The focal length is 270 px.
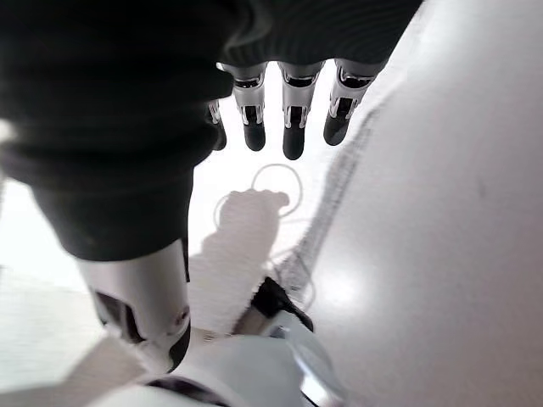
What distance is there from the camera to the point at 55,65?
0.043 meters

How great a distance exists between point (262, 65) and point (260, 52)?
0.058 m

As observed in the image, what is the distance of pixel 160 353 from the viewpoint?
8.8cm

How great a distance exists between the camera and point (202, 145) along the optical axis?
0.214 feet

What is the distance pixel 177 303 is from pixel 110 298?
19 mm

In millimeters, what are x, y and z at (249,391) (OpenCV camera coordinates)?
(-6, 116, 179)

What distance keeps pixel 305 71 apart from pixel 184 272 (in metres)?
0.109

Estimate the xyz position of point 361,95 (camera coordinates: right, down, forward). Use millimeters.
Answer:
(54, -64, 142)

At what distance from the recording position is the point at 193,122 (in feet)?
0.203

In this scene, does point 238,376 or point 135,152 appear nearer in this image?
point 135,152

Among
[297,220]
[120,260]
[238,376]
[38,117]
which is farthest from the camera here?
[297,220]

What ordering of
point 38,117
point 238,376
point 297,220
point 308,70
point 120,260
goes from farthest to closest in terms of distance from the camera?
point 297,220, point 238,376, point 308,70, point 120,260, point 38,117

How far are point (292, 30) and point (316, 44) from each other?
10mm

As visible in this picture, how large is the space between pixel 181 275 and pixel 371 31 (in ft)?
0.292

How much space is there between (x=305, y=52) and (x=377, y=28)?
0.020 m

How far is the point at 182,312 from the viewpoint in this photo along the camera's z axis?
8.9 cm

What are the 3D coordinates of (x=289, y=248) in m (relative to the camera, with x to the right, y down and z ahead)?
(0.067, 0.070, 0.573)

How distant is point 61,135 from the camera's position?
0.049 meters

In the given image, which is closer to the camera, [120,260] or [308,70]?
[120,260]

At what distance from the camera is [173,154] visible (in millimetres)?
60

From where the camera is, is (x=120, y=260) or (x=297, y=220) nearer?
(x=120, y=260)

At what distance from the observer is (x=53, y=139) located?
5.0 centimetres

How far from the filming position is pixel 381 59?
8.8 centimetres
